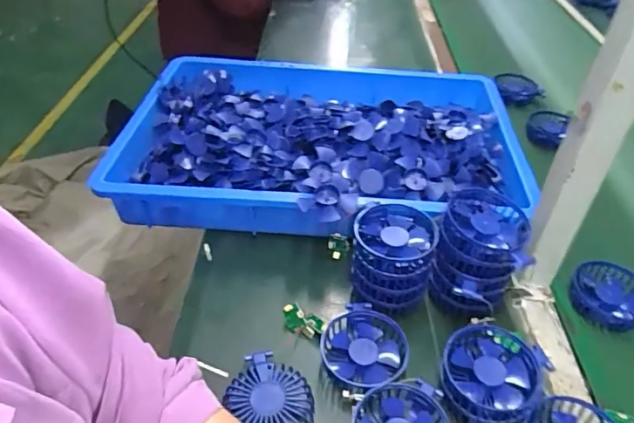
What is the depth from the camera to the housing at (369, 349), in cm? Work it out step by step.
Opposite edges: (362, 304), (362, 394)
Actual span parallel to the image plane ≈ 9.5 cm
Apparent span = 394 − 304 = 90 px
Focal length ≈ 490 px
Depth = focal length × actual span ÷ apparent span = 490 × 9.5 ÷ 90 = 51.7 cm
